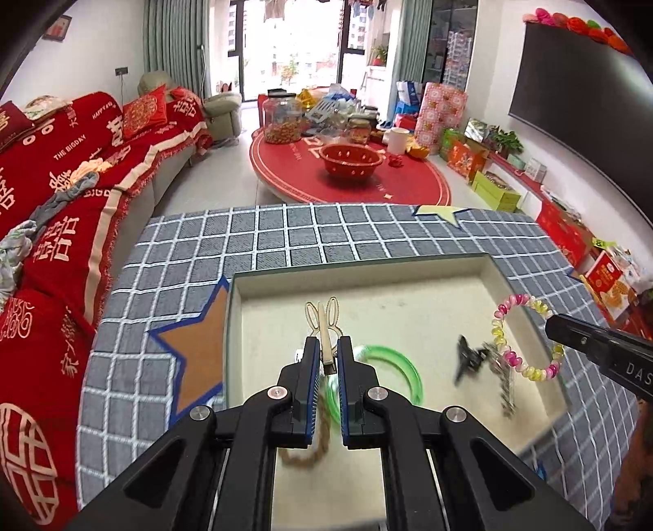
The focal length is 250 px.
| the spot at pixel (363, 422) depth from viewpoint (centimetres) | 7 |
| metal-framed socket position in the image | no metal-framed socket visible |
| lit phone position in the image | no lit phone in view |
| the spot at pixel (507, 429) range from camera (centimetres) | 16 |
